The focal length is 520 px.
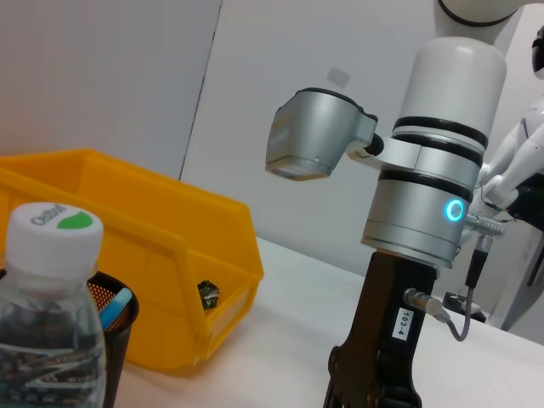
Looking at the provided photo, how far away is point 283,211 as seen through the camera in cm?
82.4

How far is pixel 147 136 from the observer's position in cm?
70.6

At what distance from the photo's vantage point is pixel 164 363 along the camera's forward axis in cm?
40.4

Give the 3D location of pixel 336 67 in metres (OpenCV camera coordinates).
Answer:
(0.102, -0.202, 0.756)

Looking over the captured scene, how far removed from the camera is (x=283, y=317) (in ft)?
1.892

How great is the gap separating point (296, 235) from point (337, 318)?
0.235 meters

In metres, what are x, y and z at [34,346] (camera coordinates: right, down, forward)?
(-0.085, 0.051, 0.192)

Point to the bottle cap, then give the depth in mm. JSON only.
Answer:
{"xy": [55, 229], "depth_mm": 181}

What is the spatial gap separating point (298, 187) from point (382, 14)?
0.275 metres

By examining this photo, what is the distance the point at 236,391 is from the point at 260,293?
0.201 m

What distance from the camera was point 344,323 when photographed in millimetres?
604

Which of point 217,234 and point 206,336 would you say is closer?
point 206,336

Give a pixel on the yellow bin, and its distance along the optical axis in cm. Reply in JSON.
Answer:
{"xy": [127, 238], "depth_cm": 38.3}

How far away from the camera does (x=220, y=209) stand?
1.643 feet

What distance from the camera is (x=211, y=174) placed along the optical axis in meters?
0.840

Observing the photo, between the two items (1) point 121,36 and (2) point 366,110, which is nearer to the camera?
(1) point 121,36

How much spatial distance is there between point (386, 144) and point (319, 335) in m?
0.279

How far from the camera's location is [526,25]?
7.429 feet

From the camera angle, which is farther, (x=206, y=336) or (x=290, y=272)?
(x=290, y=272)
